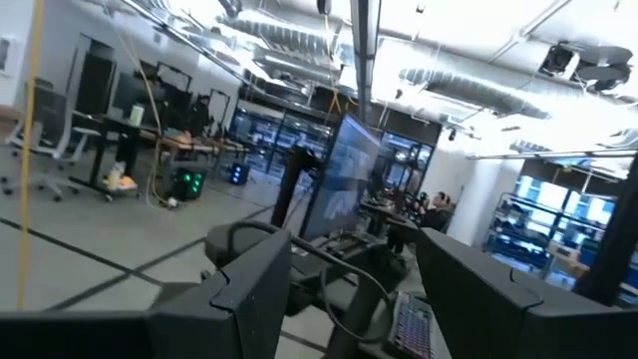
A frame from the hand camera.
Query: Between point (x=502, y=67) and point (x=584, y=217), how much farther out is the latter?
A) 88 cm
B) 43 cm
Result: A
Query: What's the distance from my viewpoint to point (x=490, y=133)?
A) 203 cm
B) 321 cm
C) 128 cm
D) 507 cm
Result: D
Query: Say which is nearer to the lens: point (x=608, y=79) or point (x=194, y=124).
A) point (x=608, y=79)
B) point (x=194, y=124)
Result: A
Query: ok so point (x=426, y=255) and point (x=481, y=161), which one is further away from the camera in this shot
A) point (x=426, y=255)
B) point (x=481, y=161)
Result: B
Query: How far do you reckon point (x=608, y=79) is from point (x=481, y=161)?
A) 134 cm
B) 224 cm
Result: B
